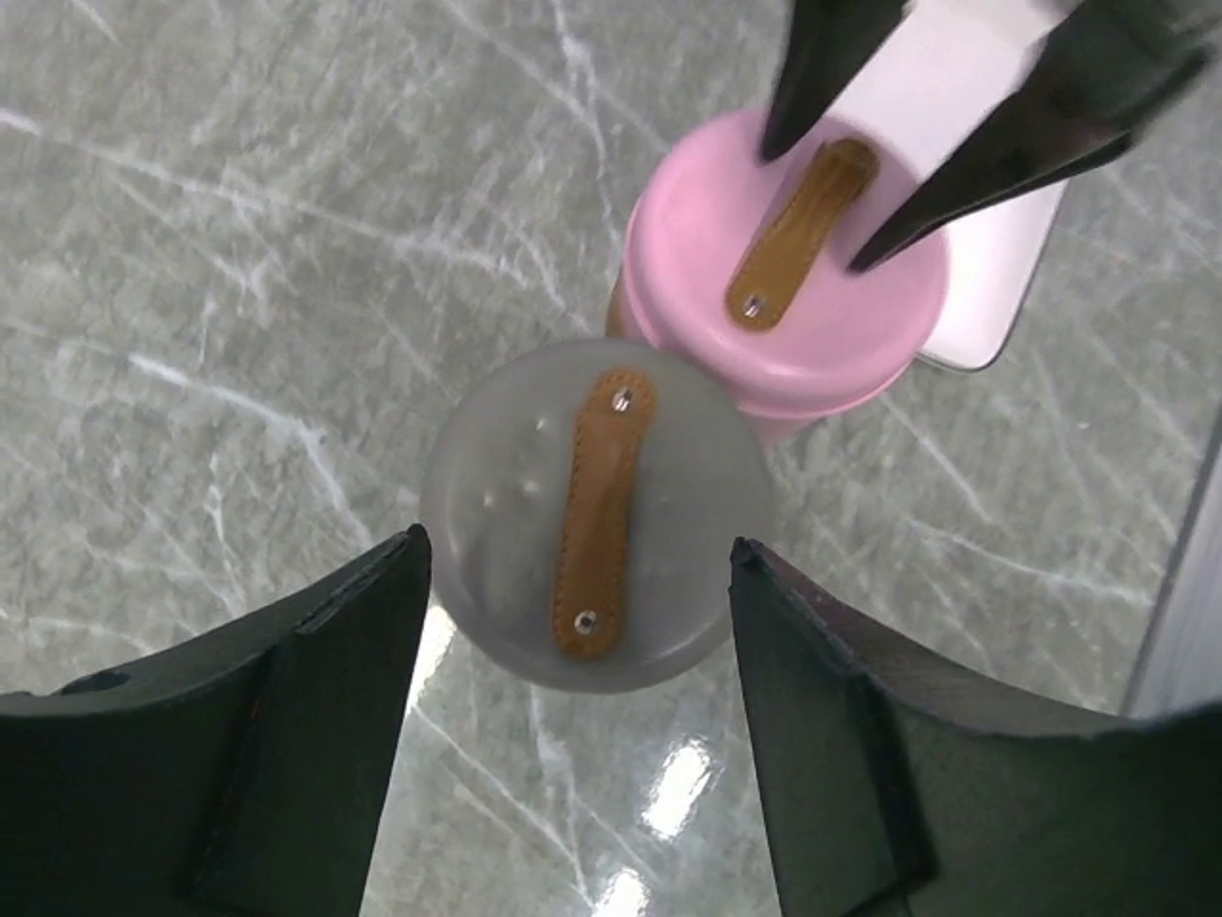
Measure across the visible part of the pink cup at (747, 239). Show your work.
True span ≈ 10.3 cm
Opposite edges: (653, 174), (915, 356)
Apparent span = √((915 - 653)² + (356 - 174)²) = 319 px
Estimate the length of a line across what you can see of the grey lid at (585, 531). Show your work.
True span ≈ 10.3 cm
Opposite edges: (525, 678), (659, 351)
Apparent span = √((659 - 525)² + (678 - 351)²) = 353 px
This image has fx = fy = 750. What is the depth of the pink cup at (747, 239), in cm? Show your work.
Distance from the camera = focal length × true span / apparent span = 750 × 10.3 / 319 = 24.2 cm
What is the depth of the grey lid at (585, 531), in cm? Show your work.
Distance from the camera = focal length × true span / apparent span = 750 × 10.3 / 353 = 21.9 cm
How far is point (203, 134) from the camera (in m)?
0.392
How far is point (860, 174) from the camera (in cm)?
23.8
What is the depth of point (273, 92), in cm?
40.1
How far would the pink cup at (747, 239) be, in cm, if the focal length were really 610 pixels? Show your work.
Distance from the camera = focal length × true span / apparent span = 610 × 10.3 / 319 = 19.7 cm
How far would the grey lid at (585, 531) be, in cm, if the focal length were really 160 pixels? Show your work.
Distance from the camera = focal length × true span / apparent span = 160 × 10.3 / 353 = 4.7 cm
